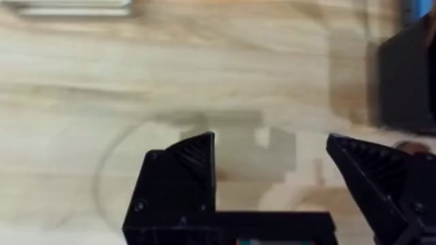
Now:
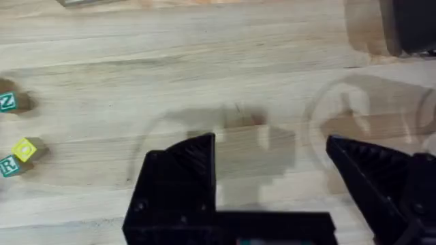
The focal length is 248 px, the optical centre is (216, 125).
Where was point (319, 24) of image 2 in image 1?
[300, 81]
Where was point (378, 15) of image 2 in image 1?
[363, 82]
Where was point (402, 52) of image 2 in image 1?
[384, 124]
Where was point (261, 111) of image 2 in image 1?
[224, 169]
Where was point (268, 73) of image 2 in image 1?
[238, 126]
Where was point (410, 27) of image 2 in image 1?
[394, 104]
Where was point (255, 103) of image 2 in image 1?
[219, 158]
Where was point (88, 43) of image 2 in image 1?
[39, 63]
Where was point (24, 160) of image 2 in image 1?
out of view
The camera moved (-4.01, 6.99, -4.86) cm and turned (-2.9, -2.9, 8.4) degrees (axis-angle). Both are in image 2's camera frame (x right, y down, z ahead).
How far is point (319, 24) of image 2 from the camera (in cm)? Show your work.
Match in image 1: (300, 81)
Lens distortion: small
Corrected for the turn = (300, 81) rotated by (2.9, 2.9, -8.4) degrees = (307, 54)
Shift in y = 54 - 24 = 30 px
Pixels from centre = 54 - 125 = -71 px
Depth = (focal length × move down - pixels from centre × move ahead) / shift = (248 × 6.99 - (-71) × (-4.86)) / 30 = (1733.52 - 345.06) / 30 = 1388.46 / 30 = 46.3 cm
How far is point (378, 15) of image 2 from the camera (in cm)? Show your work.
Match in image 1: (363, 82)
Lens distortion: small
Corrected for the turn = (363, 82) rotated by (2.9, 2.9, -8.4) degrees = (373, 44)
Shift in y = 44 - 15 = 29 px
Pixels from centre = 44 - 125 = -81 px
Depth = (focal length × move down - pixels from centre × move ahead) / shift = (248 × 6.99 - (-81) × (-4.86)) / 29 = (1733.52 - 393.66) / 29 = 1339.86 / 29 = 46.2 cm
